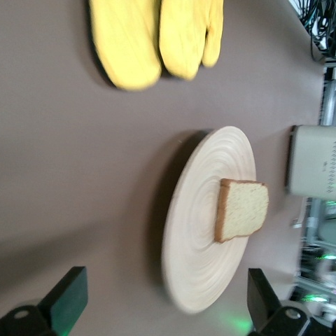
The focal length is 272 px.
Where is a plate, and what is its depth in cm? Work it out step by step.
Location: (201, 231)
Opposite edges: (192, 313), (224, 127)
Span in the image = sqrt((224 - 192)^2 + (313 - 127)^2) = 189 px
True span: about 29.1 cm
Distance from the camera = focal length * true span / span in the image = 272 * 29.1 / 189 = 41.9 cm
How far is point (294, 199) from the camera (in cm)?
116.2
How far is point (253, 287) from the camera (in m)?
0.132
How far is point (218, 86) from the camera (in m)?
0.444
